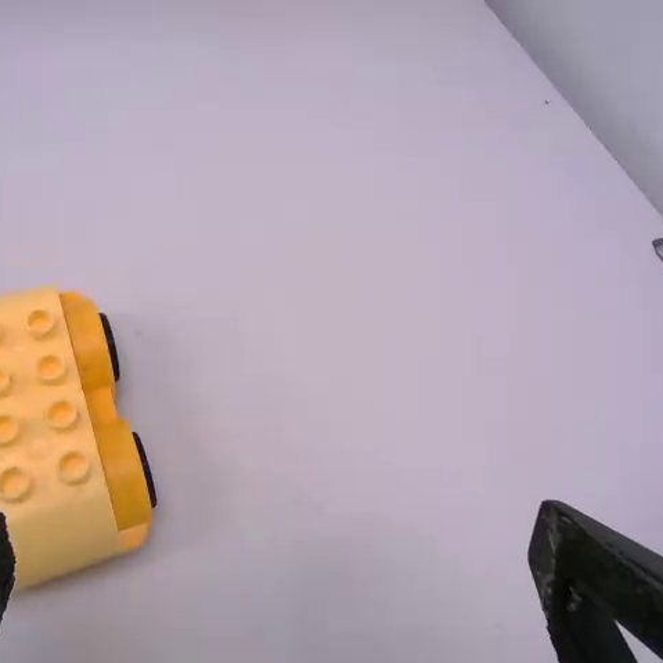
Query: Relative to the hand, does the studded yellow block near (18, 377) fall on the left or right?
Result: left
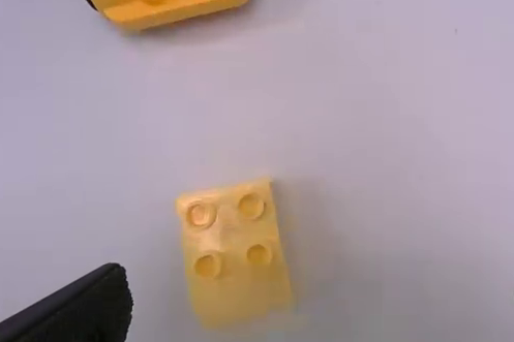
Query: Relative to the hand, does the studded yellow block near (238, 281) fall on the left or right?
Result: left
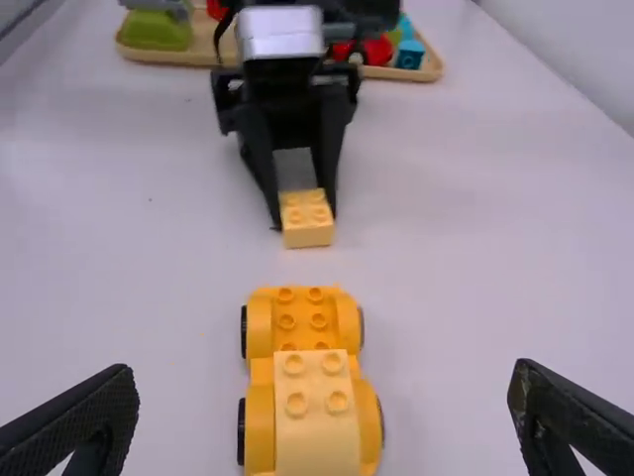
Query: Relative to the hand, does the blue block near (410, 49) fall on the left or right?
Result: right
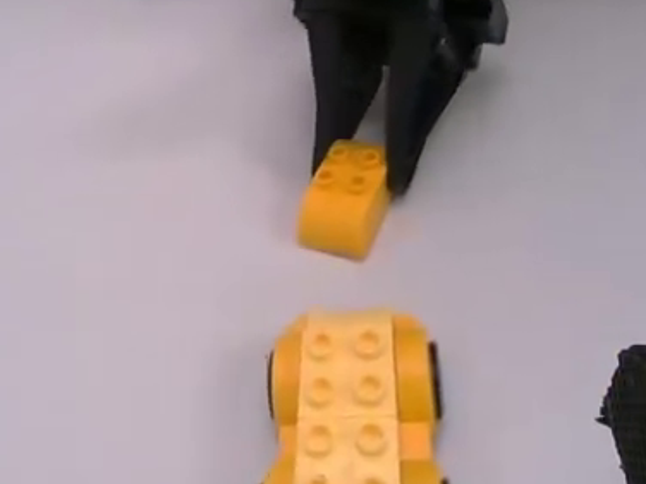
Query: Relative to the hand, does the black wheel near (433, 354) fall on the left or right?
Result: right
